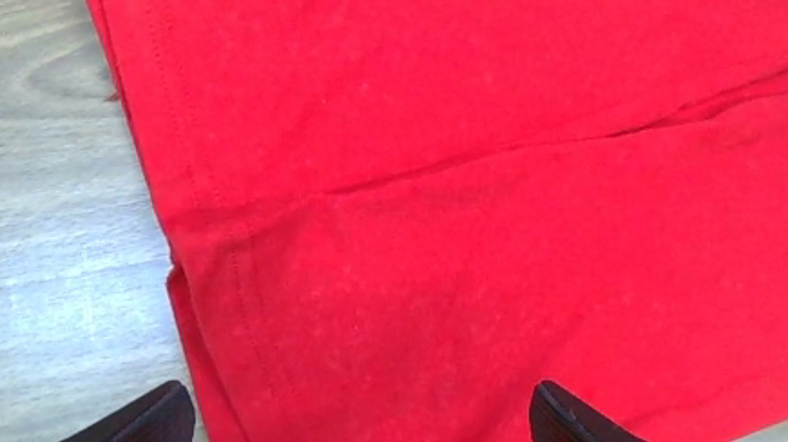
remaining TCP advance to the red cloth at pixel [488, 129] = 12.9 centimeters
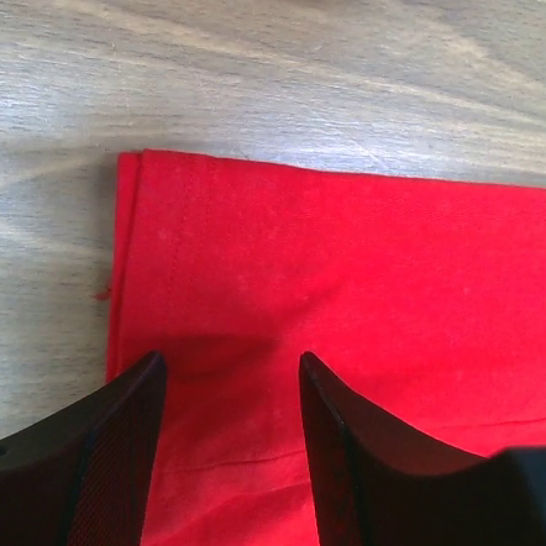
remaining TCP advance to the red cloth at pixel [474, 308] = 3.2 centimeters
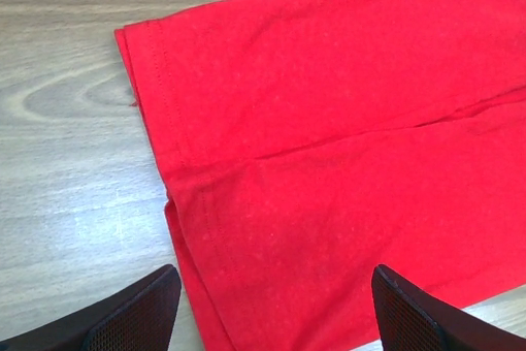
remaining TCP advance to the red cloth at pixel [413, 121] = 13.7 centimeters
